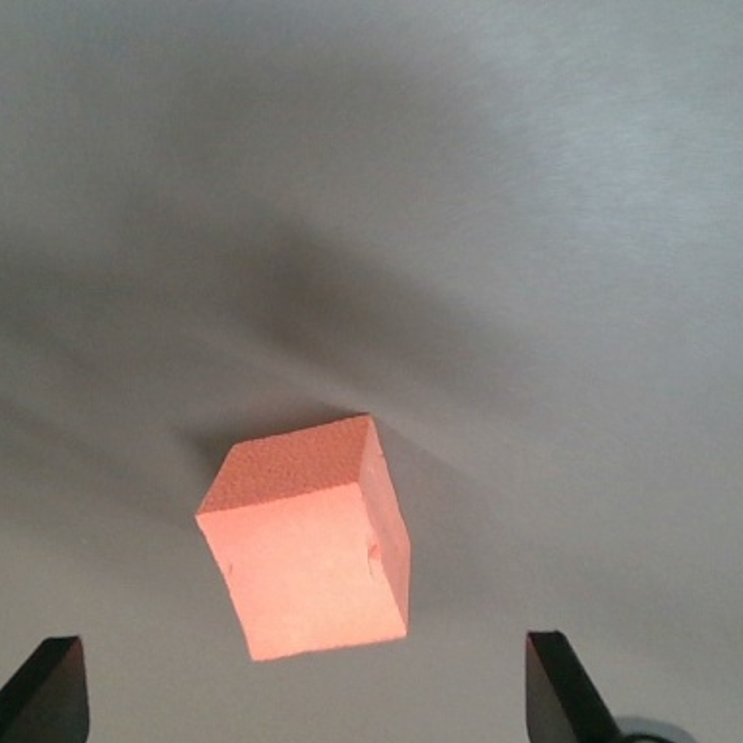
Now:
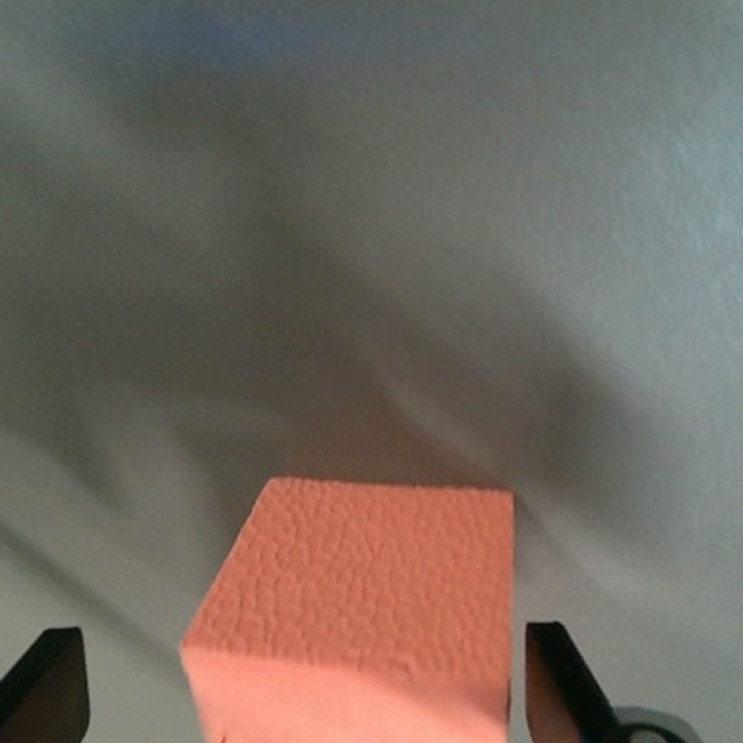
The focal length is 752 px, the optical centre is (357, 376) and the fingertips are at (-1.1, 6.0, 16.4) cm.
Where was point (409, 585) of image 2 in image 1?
[311, 464]
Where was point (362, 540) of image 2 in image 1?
[287, 455]
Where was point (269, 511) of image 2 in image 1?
[235, 457]
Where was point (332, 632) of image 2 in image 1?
[272, 491]
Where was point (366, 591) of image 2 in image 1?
[289, 472]
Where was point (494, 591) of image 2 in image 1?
[356, 454]
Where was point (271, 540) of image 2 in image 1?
[237, 468]
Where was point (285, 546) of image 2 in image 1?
[245, 468]
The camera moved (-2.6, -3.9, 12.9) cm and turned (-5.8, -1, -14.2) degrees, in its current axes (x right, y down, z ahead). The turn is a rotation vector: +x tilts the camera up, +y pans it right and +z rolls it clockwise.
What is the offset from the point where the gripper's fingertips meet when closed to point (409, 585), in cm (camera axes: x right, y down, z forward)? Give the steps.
Match in image 1: (311, 464)
Lens distortion: small
Corrected for the turn = (311, 464) rotated by (5.8, 1, 14.2) degrees = (314, 376)
Shift in y = 376 - 585 = -209 px
Pixels from centre = 376 - 376 = 0 px
Depth = (focal length * move down - pixels from centre * move ahead) / shift = (752 * (-3.9) - 0 * 12.9) / (-209) = (-2932.8 - 0) / (-209) = -2932.8 / (-209) = 14.0 cm
Right of the camera = (x - centre x) * depth / focal length = (409 - 357) * 14.0 / 752 = 1.0 cm
Down from the camera = (y - centre y) * depth / focal length = (585 - 376) * 14.0 / 752 = 3.9 cm
From the fingertips = (right, down, depth) - fingertips = (1.0, 3.9, 14.0) - (-1.1, 6.0, 16.4) = (2.1, -2.1, -2.4) cm
Between the fingers? no
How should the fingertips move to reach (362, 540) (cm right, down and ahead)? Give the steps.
Match in image 1: (287, 455)
Lens distortion: small
Corrected for the turn = (287, 455) rotated by (5.8, 1, 14.2) degrees = (293, 361)
Shift in y = 361 - 540 = -179 px
Pixels from centre = 361 - 376 = -15 px
Depth = (focal length * move down - pixels from centre * move ahead) / shift = (752 * (-3.9) - (-15) * 12.9) / (-179) = (-2932.8 - (-193.5)) / (-179) = -2739.3 / (-179) = 15.3 cm
Right of the camera = (x - centre x) * depth / focal length = (362 - 357) * 15.3 / 752 = 0.1 cm
Down from the camera = (y - centre y) * depth / focal length = (540 - 376) * 15.3 / 752 = 3.3 cm
From the fingertips = (right, down, depth) - fingertips = (0.1, 3.3, 15.3) - (-1.1, 6.0, 16.4) = (1.2, -2.7, -1.1) cm
Between the fingers? no
